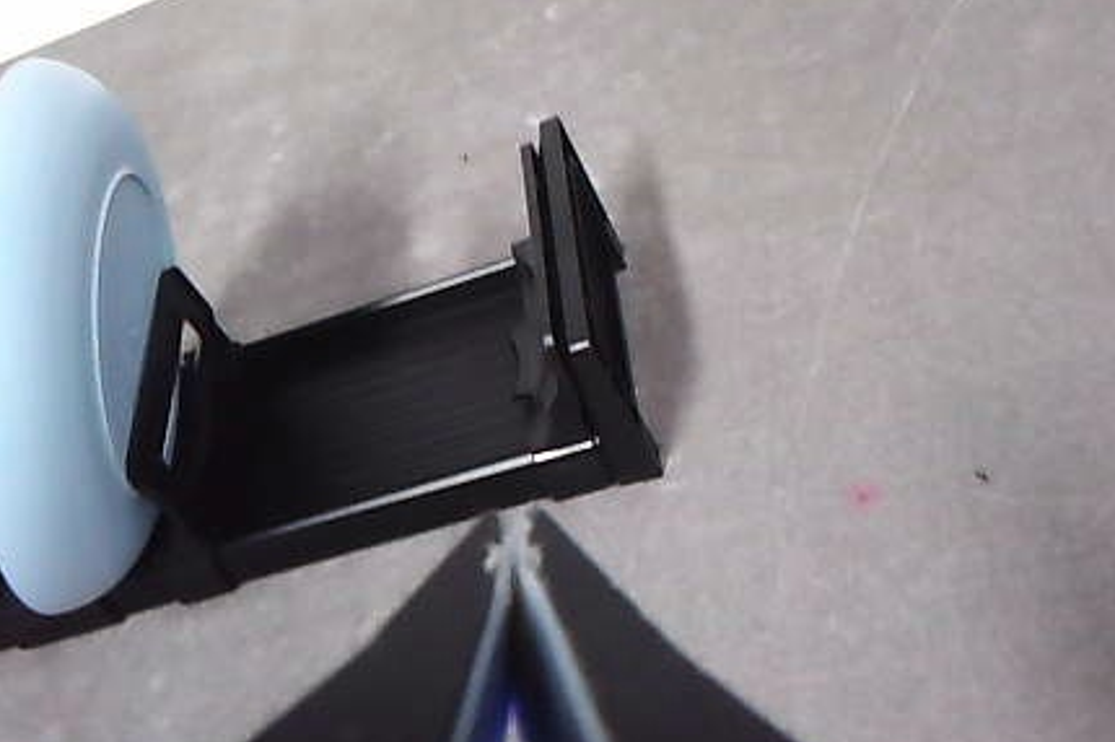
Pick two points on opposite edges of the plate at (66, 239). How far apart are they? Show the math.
True size ≈ 17.9 cm
Edge pixels: (45, 610), (74, 69)
Size in pixels = √((74 − 45)² + (610 − 69)²) = 542 px
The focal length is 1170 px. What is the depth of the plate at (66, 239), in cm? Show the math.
Depth = focal length × true size / size in pixels = 1170 × 17.9 / 542 = 38.6 cm
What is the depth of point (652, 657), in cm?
9.4
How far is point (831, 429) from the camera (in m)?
0.405
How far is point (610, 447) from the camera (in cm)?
40.7
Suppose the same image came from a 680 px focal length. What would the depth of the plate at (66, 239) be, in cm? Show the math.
Depth = focal length × true size / size in pixels = 680 × 17.9 / 542 = 22.5 cm
